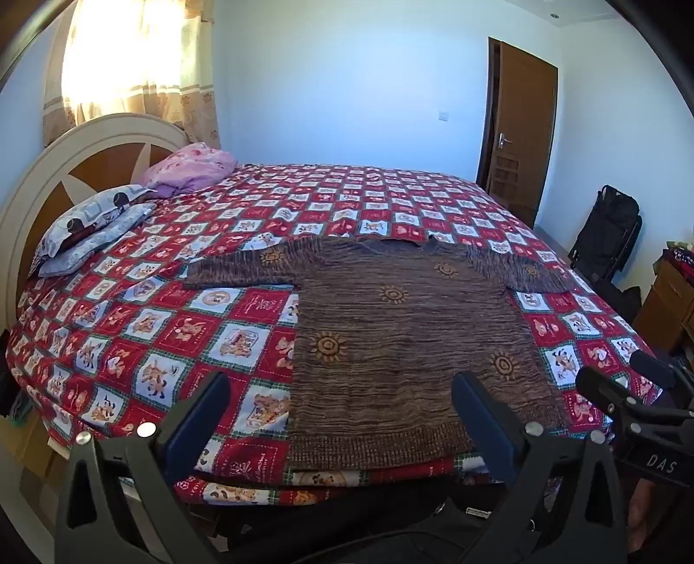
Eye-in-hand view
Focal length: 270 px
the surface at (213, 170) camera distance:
122.0 cm
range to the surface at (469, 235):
72.2 cm
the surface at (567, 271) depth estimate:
57.8 cm
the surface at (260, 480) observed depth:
23.7 cm
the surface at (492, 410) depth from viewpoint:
7.4 cm
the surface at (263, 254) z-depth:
58.0 cm
